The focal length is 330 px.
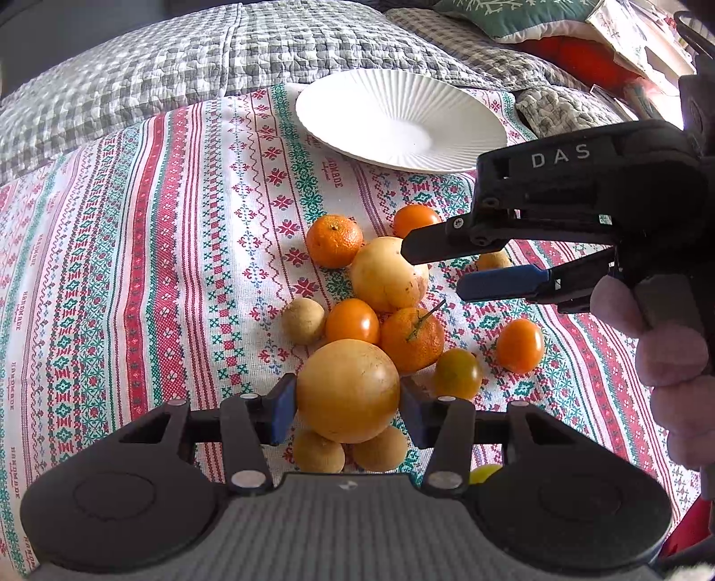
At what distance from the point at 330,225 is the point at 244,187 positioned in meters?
0.101

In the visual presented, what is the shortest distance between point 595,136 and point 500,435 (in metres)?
0.095

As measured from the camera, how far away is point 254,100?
332mm

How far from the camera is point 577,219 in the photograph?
9.6 centimetres

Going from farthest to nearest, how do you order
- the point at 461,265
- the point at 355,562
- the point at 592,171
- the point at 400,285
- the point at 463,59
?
the point at 463,59 > the point at 461,265 > the point at 400,285 > the point at 592,171 > the point at 355,562

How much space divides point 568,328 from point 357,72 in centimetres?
34.8

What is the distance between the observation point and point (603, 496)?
4.4cm

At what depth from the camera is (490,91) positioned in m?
0.355

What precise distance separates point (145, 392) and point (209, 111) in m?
0.303

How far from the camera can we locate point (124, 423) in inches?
6.40

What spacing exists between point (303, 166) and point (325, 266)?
0.105 meters

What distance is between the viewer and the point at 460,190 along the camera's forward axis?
27.2cm

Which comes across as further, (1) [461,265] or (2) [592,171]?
(1) [461,265]

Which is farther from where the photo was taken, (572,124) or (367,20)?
(367,20)

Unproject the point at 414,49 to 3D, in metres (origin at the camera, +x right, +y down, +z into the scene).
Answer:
(0.095, -0.365, 0.363)

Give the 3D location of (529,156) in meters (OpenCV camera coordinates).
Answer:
(0.057, -0.047, 0.086)

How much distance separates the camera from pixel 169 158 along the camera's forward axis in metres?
0.279

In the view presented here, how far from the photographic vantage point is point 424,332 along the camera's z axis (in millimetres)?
184

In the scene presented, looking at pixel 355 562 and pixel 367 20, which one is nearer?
pixel 355 562

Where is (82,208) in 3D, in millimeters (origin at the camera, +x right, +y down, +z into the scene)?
(-265, -97, 244)

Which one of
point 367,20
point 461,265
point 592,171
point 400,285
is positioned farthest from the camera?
point 367,20

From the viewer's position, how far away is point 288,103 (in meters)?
0.328

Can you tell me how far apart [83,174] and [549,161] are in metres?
0.424
